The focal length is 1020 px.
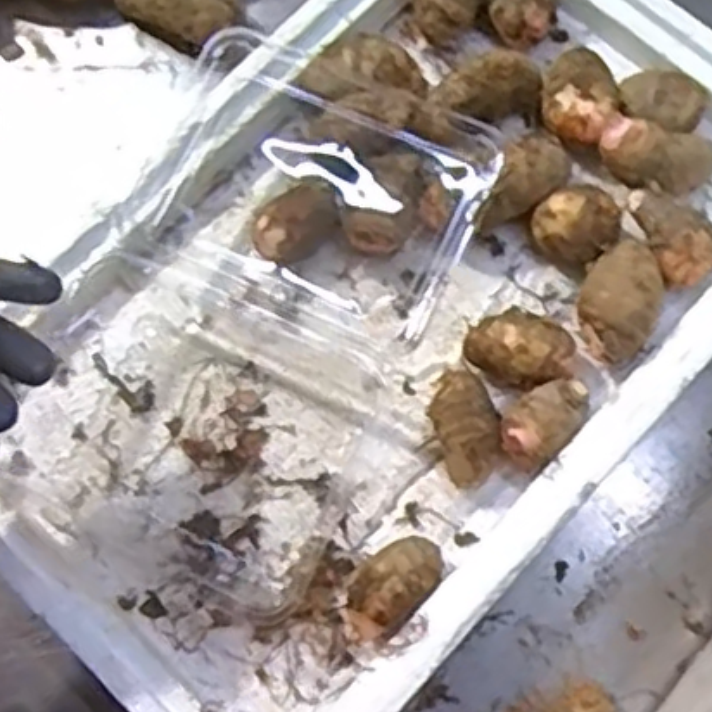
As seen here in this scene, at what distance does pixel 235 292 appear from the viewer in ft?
1.884

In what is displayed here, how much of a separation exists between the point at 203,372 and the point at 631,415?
22.9cm

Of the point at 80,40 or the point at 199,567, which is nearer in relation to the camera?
the point at 199,567

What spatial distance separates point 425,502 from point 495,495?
3.7 cm

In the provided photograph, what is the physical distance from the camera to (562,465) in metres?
0.509

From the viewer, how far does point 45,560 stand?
0.516 meters

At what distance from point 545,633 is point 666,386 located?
0.141 m

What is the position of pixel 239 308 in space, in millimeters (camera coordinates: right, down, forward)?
(-65, -26, 571)

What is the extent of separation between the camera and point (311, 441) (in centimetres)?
54.7

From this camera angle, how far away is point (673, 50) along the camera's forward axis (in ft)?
1.884

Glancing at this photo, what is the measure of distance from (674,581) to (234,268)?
292mm

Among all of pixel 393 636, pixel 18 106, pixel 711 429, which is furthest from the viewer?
pixel 18 106

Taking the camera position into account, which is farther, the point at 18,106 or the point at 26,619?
the point at 18,106

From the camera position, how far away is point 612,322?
0.515 meters

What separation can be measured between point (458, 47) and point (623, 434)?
0.253m

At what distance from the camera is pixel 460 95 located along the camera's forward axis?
563 mm

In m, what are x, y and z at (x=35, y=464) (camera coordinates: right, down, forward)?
(-0.173, 0.059, 0.556)

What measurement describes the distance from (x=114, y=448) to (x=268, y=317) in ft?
0.359

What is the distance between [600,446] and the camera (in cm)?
50.8

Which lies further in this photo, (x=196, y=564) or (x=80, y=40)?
(x=80, y=40)

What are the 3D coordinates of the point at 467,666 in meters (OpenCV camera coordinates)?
(0.057, 0.160, 0.522)

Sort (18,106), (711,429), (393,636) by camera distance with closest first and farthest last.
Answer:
(393,636) < (711,429) < (18,106)

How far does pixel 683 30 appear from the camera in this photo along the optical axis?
56.9 centimetres
